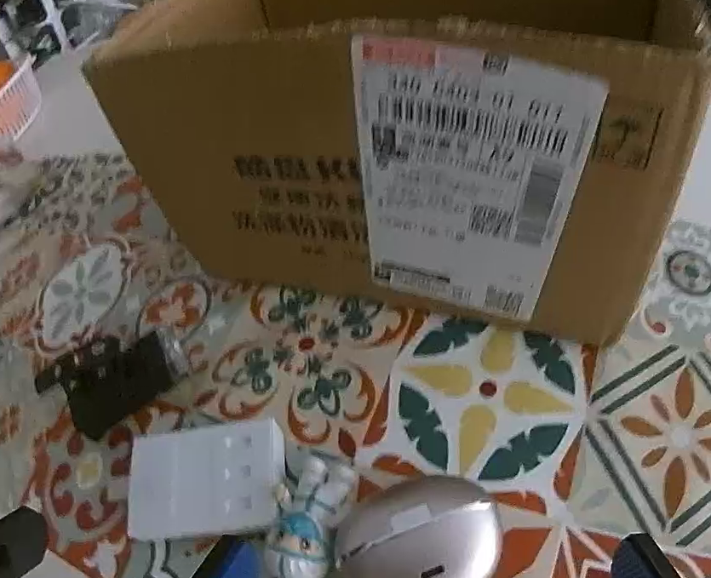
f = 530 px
| distance from the silver case at (419, 547) to the cardboard box at (427, 155) | 0.136 m |
| distance from the point at (283, 149) to the point at (308, 409) | 0.119 m |
| distance from the point at (601, 196) to the point at (702, 513) | 0.141 m |
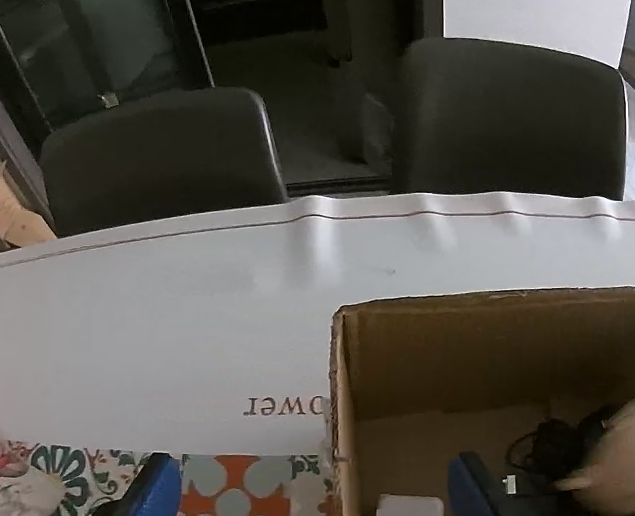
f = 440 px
| distance from the point at (393, 279) to the point at (550, 381) | 0.189 m |
| distance from the point at (123, 227) to the point at (198, 274) | 0.164 m |
| distance from the point at (172, 154) to the point at (607, 272) | 0.543 m |
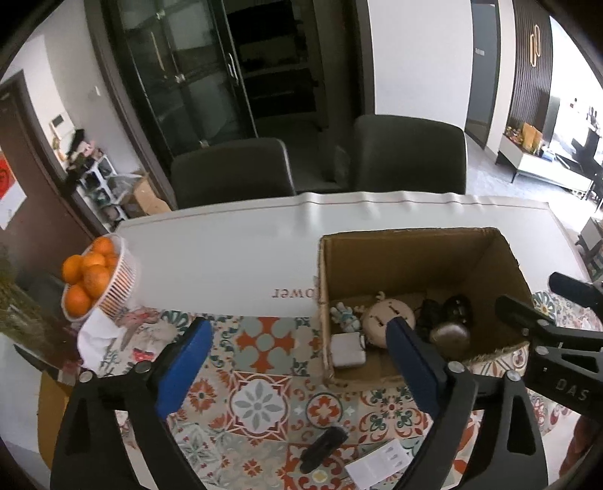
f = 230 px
| distance from the box at (415, 245) to the black stick at (323, 449) | 0.270 m |
| distance from the point at (455, 278) to the white charger at (349, 351) | 0.201 m |
| distance from the figurine at (344, 315) to the point at (447, 95) | 1.377 m |
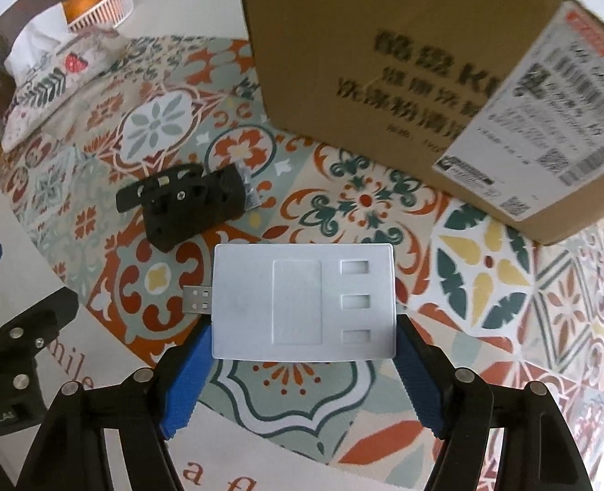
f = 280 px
| distance from the patterned cloth at (362, 202) to the flat white USB hub at (304, 300) | 0.086 m |
| distance from the brown box at (391, 46) to the point at (527, 241) | 0.165 m |
| distance from the point at (359, 218) to the point at (474, 234) | 0.080 m |
